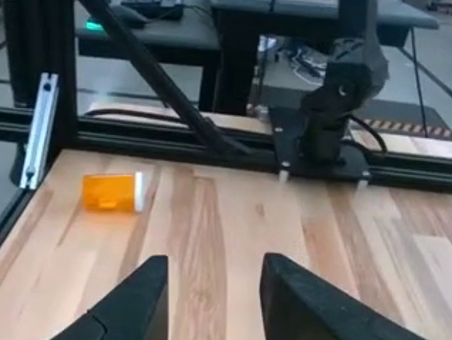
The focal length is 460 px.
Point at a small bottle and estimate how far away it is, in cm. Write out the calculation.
Position in the image: (111, 191)
Edge pixels: (83, 192), (142, 192)
Span in pixels = 142 - 83 = 59 px
Real span ~ 6.9 cm
Distance from the camera = focal length * real span / span in pixels = 460 * 6.9 / 59 = 53.8 cm
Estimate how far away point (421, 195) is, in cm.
62.2
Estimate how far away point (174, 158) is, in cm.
64.3
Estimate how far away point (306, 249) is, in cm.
50.7
